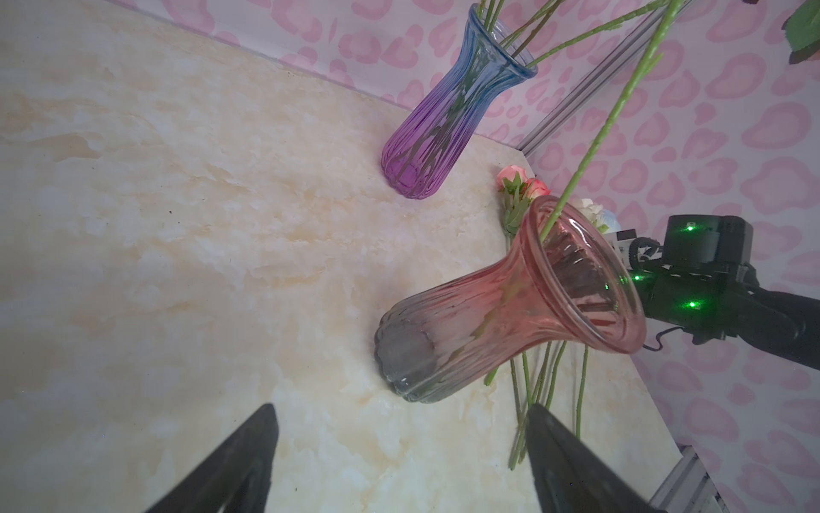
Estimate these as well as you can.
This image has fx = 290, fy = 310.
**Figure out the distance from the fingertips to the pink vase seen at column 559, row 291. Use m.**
Close to 0.105 metres.

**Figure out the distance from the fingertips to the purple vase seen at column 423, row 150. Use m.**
Close to 0.364 metres.

